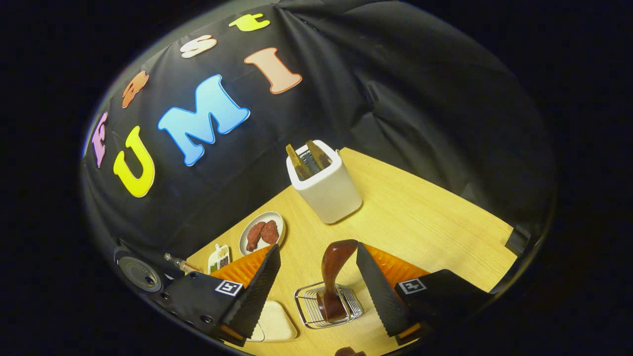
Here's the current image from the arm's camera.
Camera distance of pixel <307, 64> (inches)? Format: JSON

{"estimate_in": 21.2}

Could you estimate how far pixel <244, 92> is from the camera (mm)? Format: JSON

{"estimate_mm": 500}

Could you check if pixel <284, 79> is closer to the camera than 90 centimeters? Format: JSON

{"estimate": true}

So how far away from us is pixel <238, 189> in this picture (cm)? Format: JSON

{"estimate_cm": 63.3}

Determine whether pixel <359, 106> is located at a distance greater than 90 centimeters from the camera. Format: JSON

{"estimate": false}

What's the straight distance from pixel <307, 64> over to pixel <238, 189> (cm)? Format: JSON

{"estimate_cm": 72.8}

